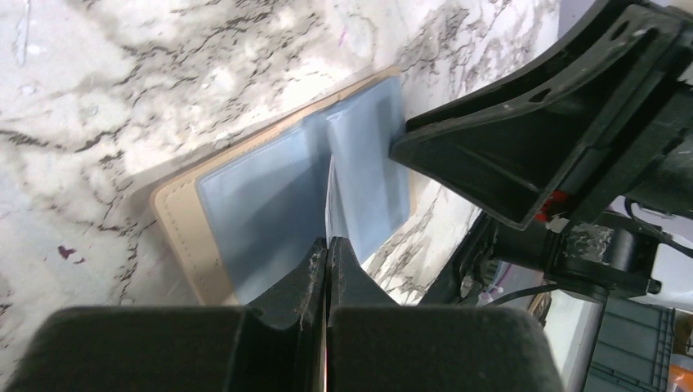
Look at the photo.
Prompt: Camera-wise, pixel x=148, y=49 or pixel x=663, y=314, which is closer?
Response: pixel x=148, y=49

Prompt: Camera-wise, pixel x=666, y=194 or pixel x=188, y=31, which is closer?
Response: pixel x=188, y=31

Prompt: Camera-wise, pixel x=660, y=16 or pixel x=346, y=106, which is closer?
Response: pixel x=660, y=16

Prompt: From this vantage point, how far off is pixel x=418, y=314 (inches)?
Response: 1.3 in

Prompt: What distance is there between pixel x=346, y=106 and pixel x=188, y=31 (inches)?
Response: 3.0 in

